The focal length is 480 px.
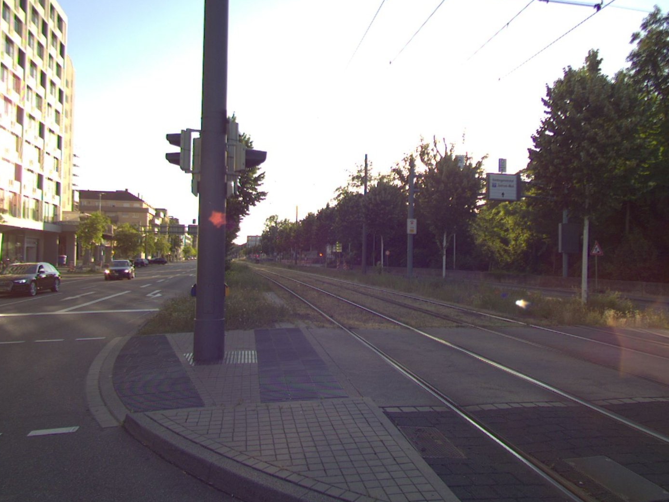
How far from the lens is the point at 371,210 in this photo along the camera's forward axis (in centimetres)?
3371

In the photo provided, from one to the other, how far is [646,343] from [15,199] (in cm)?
5443

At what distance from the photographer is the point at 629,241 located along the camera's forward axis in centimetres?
3050

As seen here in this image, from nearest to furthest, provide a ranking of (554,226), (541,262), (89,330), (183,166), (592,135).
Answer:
(183,166) < (89,330) < (592,135) < (554,226) < (541,262)

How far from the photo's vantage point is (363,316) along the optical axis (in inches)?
506

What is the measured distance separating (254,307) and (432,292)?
10.6 metres

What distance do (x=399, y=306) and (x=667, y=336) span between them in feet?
24.8

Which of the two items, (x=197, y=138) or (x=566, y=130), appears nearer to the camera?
(x=197, y=138)

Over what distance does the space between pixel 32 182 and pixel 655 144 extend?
5606 cm

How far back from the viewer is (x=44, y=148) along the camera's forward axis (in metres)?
53.8

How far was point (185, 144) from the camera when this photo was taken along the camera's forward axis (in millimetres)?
6708

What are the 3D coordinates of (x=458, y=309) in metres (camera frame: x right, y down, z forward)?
(3.76, 1.72, 14.65)

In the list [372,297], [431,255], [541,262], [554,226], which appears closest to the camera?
[372,297]

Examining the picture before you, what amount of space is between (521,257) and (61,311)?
35444 mm

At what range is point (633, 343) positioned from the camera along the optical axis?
29.0 ft

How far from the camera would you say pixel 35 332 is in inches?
381

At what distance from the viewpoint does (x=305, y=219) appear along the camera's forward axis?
2501 inches

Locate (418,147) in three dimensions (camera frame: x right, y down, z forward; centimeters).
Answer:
(1051, -1264, 6015)

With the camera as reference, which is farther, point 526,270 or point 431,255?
point 431,255

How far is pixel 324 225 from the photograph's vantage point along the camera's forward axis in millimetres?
52655

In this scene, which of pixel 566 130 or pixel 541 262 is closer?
pixel 566 130

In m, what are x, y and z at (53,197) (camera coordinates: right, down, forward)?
(-33.82, -6.31, 56.80)

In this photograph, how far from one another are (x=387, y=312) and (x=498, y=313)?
10.6 ft
